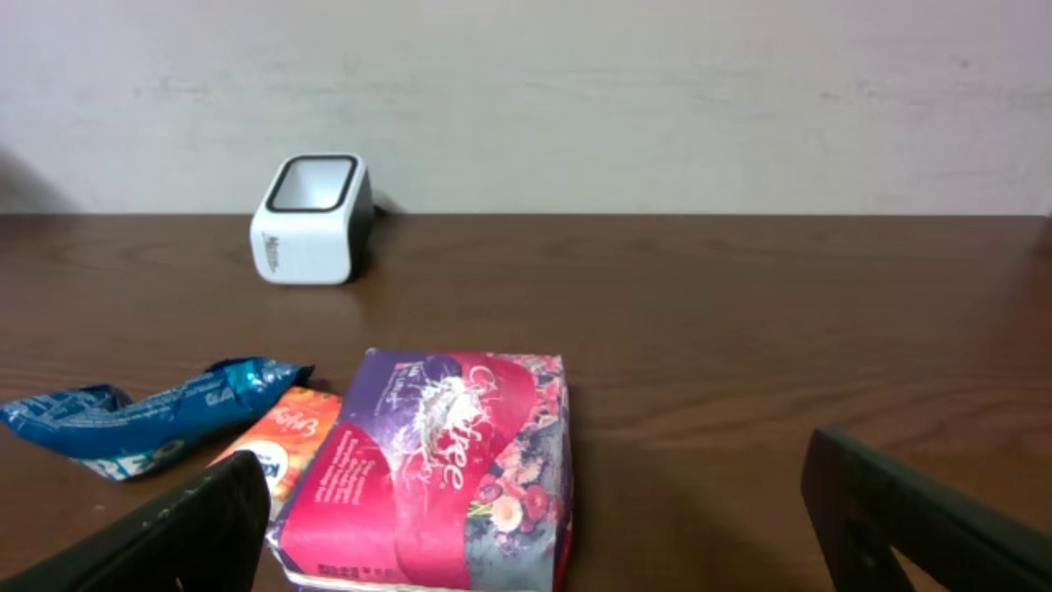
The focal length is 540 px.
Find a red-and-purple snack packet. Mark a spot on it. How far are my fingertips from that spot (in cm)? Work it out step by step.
Where the fingertips would meet: pixel (520, 489), depth ≈ 9.5 cm
Red-and-purple snack packet: pixel (429, 504), depth ≈ 21.9 cm
Ahead = object depth − fingertip depth = 21.9 − 9.5 = 12.4 cm
Right of the fingertips ≈ -3.7 cm
Down from the fingertips ≈ 5.2 cm
Total distance = √(ahead² + right² + down²) = √(12.4² + (-3.7)² + 5.2²) = 13.9 cm
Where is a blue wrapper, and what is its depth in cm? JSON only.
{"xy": [122, 436], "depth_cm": 27.4}
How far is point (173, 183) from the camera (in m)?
0.606
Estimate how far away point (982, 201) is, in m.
0.557
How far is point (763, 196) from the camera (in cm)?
56.9
